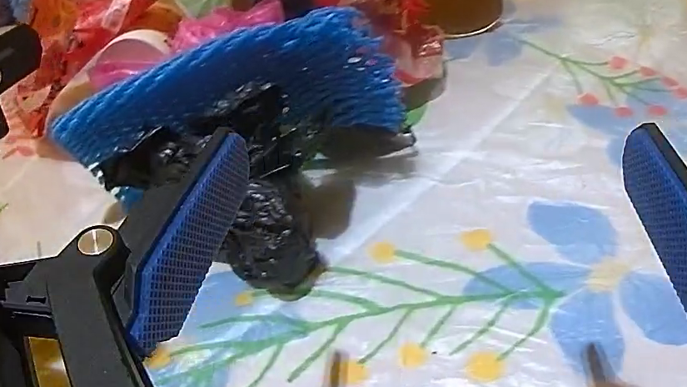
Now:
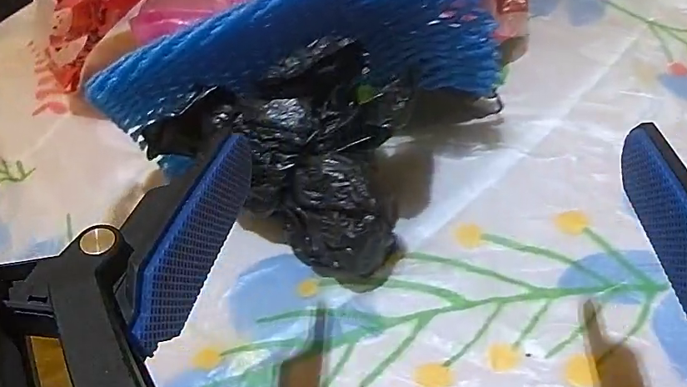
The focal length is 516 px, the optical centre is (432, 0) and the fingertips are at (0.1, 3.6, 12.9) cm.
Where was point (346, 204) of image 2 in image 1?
[267, 221]
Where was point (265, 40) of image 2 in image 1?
[200, 86]
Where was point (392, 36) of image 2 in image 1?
[309, 80]
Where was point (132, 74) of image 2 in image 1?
[90, 116]
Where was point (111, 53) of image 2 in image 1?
[71, 100]
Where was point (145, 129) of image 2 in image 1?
[103, 165]
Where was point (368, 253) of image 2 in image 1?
[290, 264]
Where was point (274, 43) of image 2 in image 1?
[208, 89]
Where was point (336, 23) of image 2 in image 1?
[259, 71]
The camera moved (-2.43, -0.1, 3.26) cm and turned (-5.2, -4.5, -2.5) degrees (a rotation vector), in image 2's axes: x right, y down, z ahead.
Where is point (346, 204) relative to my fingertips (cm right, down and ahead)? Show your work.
Match in image 1: (267, 221)
Lens distortion: too large to triangulate
Estimated depth ≈ 15.9 cm
Right of the camera ≈ -2.8 cm
Down from the camera ≈ 6.7 cm
From the fingertips = (right, down, depth) − fingertips = (-2.8, 6.7, 15.9) − (0.1, 3.6, 12.9) = (-2.9, 3.1, 3.0) cm
If I closed now, would that point be between the fingertips? no
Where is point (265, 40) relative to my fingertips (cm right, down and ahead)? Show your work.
Match in image 1: (200, 86)
Lens distortion: too large to triangulate
Estimated depth ≈ 19.3 cm
Right of the camera ≈ -6.5 cm
Down from the camera ≈ 1.5 cm
From the fingertips = (right, down, depth) − fingertips = (-6.5, 1.5, 19.3) − (0.1, 3.6, 12.9) = (-6.6, -2.1, 6.4) cm
If I closed now, would that point be between the fingertips? no
